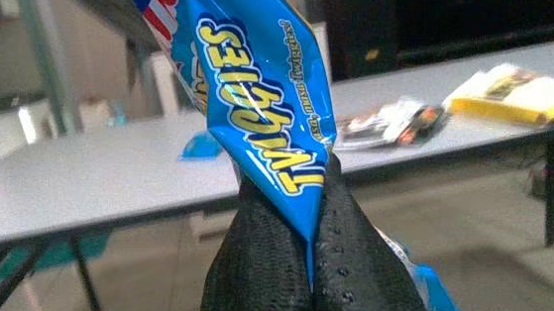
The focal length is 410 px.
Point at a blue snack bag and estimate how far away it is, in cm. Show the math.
Location: (244, 53)
Opposite edges: (194, 103), (312, 34)
Span in the image = √((312 − 194)² + (103 − 34)²) = 137 px
Real span ≈ 3.3 cm
Depth = focal length × real span / span in the image = 410 × 3.3 / 137 = 9.9 cm
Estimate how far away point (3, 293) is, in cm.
77.1
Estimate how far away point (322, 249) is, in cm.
6.4
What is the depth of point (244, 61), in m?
0.091
